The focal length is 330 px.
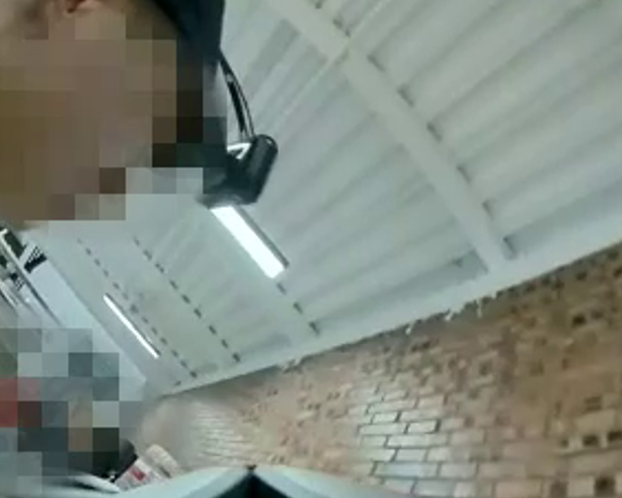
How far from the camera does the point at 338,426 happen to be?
1.36 meters

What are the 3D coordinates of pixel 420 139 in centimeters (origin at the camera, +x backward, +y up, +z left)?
(-170.1, 55.8, -55.8)

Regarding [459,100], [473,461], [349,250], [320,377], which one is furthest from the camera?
[349,250]

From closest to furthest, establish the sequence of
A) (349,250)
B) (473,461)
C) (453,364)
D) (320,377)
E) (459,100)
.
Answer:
(473,461), (453,364), (459,100), (320,377), (349,250)

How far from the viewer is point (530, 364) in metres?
0.97

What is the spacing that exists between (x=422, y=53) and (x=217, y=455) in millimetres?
2569

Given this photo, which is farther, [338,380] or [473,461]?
[338,380]

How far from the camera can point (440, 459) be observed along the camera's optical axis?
873 millimetres

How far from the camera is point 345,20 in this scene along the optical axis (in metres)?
1.64

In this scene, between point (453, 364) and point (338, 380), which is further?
point (338, 380)

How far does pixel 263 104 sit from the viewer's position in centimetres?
210.5

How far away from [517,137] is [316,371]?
67.68 inches

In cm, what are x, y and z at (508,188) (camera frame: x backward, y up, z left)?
(-166.4, 32.9, -101.6)

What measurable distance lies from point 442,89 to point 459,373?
4.321 feet

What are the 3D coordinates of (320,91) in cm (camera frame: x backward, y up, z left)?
(-190.2, 91.1, -7.5)

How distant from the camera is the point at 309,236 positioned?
2.46 m

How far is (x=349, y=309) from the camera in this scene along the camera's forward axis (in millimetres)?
2590

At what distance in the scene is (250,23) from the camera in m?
1.86

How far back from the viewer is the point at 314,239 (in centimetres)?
245.2

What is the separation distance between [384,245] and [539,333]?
121.6cm

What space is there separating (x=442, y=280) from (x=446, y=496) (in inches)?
59.25

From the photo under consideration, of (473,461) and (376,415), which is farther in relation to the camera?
(376,415)

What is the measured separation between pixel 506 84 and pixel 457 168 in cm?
47.5
